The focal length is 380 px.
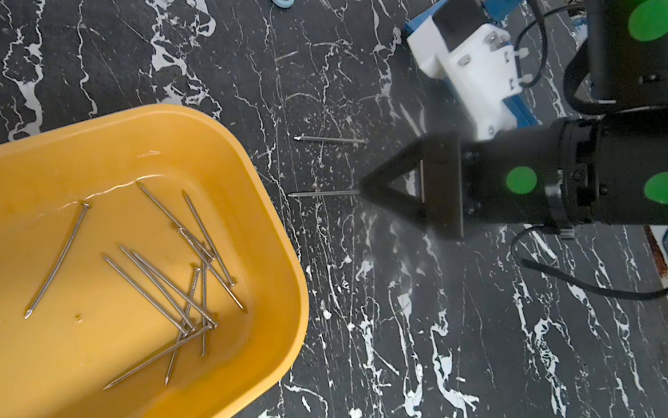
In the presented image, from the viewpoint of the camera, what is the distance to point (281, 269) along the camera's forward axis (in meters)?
0.23

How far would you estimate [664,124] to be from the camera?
22.5 cm

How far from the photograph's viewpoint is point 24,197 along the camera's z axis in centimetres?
19.3

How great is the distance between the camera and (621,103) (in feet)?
0.75

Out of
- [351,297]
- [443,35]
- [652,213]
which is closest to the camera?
[652,213]

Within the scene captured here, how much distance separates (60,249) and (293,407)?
18.6 cm

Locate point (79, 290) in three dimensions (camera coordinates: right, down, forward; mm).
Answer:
(-158, 47, 210)

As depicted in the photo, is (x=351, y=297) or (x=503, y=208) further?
(x=351, y=297)

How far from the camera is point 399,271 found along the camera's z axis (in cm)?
35.2

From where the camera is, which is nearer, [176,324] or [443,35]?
[176,324]

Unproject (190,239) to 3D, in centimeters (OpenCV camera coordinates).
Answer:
(-10.1, 2.0, 25.3)

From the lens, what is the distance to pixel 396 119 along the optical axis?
0.40 metres

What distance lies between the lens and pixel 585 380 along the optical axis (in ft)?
1.44

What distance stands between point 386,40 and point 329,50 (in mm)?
78

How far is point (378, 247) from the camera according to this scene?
34.7cm

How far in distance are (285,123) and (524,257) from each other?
288mm

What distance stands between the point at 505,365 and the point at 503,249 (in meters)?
0.11

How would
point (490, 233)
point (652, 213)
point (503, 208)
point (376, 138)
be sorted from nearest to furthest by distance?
point (652, 213), point (503, 208), point (376, 138), point (490, 233)

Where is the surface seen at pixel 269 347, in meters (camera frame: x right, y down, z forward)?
(-0.041, 0.080, 0.227)

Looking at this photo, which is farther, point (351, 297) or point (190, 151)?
point (351, 297)

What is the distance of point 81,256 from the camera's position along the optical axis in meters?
0.22

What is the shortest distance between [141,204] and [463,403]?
1.008ft

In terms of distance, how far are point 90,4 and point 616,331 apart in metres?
0.60
